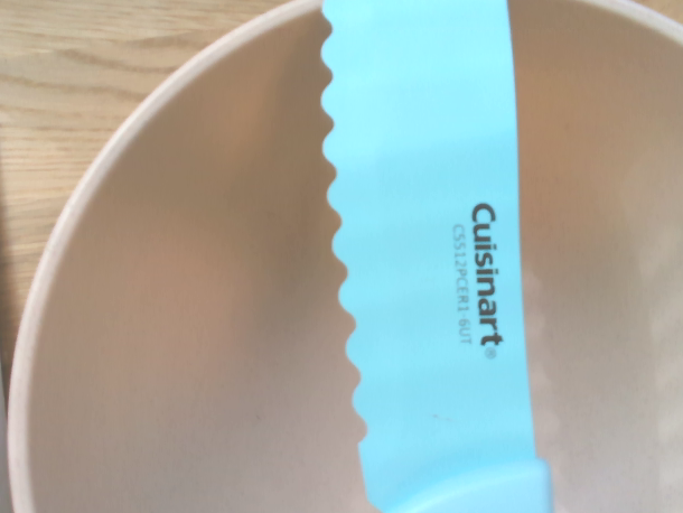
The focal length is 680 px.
Estimate the camera's range to the bowl located at (203,322). I need it in cm. Roughly is fine. Tell me briefly.
The depth is 19 cm.

